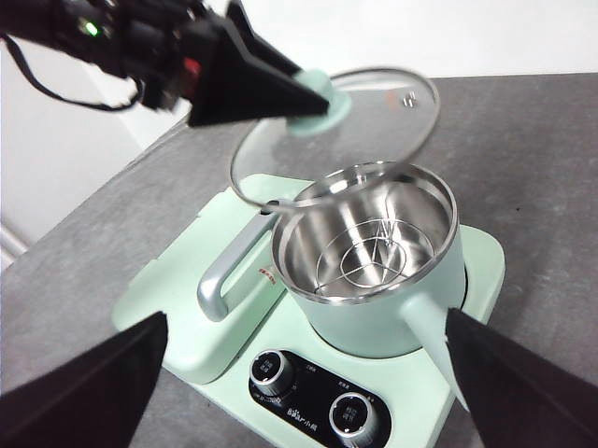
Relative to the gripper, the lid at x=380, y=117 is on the right.
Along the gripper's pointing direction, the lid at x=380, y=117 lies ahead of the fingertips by 23 centimetres.
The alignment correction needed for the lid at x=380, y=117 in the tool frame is 6 centimetres to the right and 3 centimetres up.
